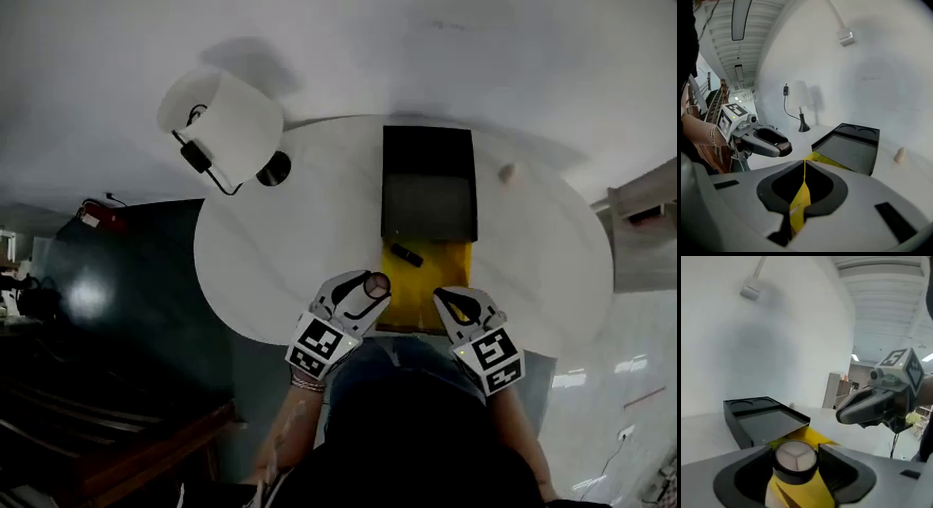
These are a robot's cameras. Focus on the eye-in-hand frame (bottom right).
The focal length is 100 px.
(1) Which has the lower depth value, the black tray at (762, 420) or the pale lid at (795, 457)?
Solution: pale lid
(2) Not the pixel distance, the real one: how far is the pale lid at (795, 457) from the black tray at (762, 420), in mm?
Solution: 211
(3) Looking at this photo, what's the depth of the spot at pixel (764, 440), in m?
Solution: 0.182
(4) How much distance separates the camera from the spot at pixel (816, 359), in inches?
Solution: 36.7
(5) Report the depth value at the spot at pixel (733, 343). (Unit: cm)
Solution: 35.5
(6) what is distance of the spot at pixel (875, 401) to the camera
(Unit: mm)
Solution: 148
